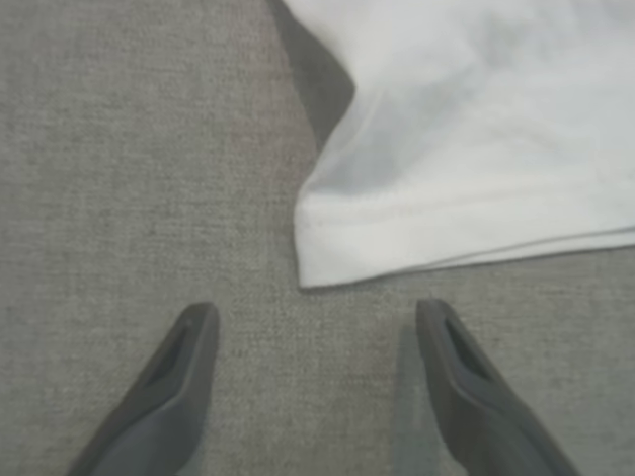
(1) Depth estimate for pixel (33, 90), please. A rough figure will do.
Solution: approximately 11 cm
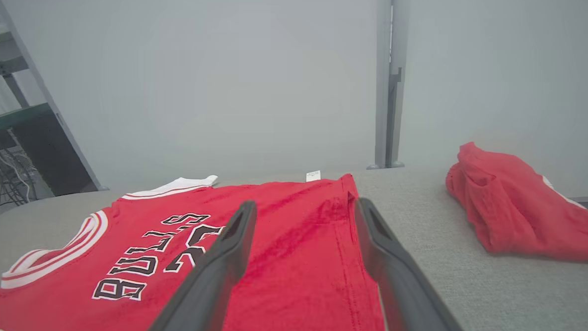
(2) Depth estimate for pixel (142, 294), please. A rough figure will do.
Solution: approximately 23 cm
